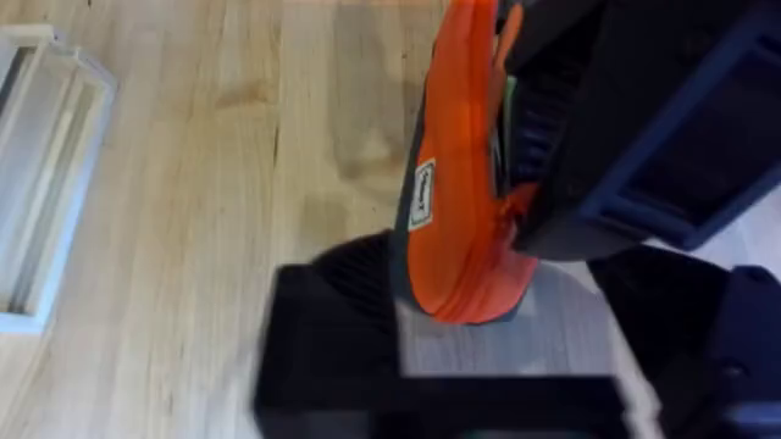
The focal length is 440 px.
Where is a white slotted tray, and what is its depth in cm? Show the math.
Position in the image: (44, 183)
Endpoints: (57, 42), (57, 289)
Span in the image = 289 - 42 = 247 px
Physical span ≈ 16.1 cm
Distance = focal length · physical span / span in the image = 440 · 16.1 / 247 = 28.7 cm
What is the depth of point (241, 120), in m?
0.324
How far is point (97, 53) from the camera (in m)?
0.349
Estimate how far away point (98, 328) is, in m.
0.284
